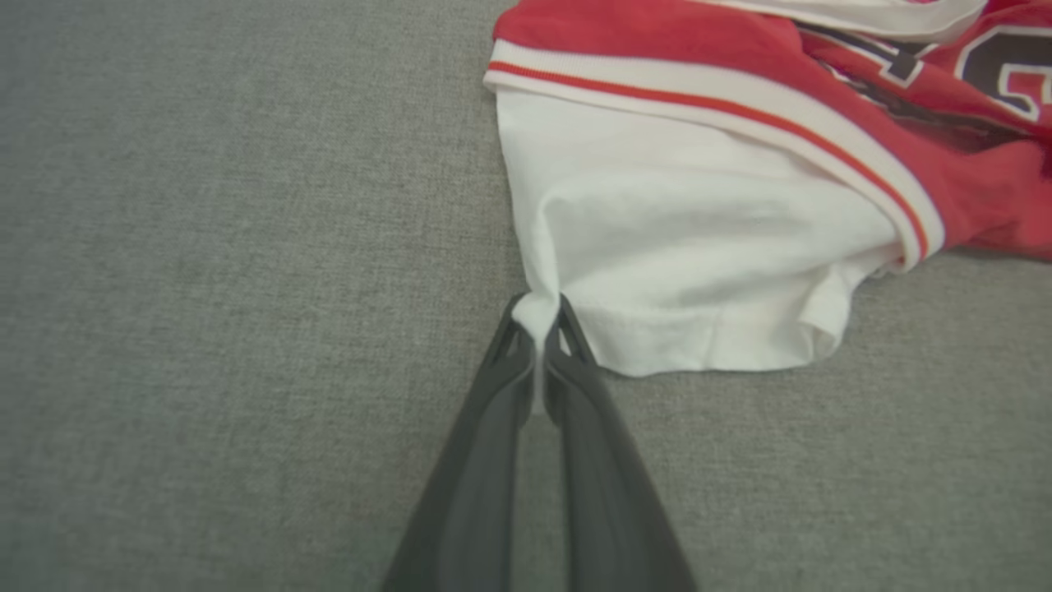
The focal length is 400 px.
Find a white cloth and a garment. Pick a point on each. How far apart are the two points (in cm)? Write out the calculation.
White cloth: pixel (707, 247), depth ≈ 10.4 cm
Garment: pixel (892, 134), depth ≈ 10.9 cm
Difference in the image plane ≈ 6.6 cm
Depth difference = 10.9 − 10.4 = 0.5 cm
Straight-line distance = √(difference in the image plane² + depth difference²) = √(6.6² + 0.5²) = 6.6 cm
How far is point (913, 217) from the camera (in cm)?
10.7
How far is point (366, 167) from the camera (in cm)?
12.7
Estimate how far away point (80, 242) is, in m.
0.110
